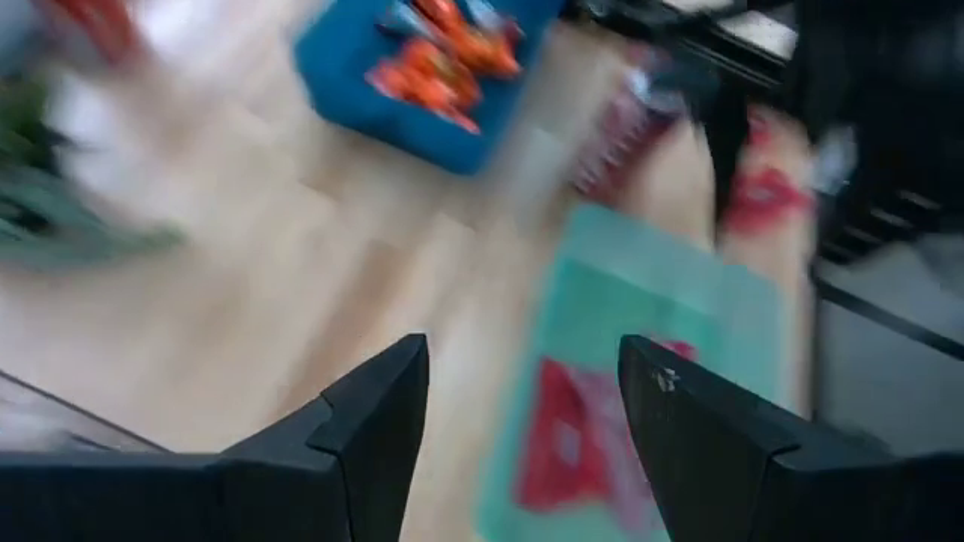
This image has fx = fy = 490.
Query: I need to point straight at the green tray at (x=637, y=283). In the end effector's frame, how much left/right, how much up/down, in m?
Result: right: 0.128 metres; down: 0.103 metres
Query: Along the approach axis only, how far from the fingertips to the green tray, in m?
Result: approximately 0.319 metres
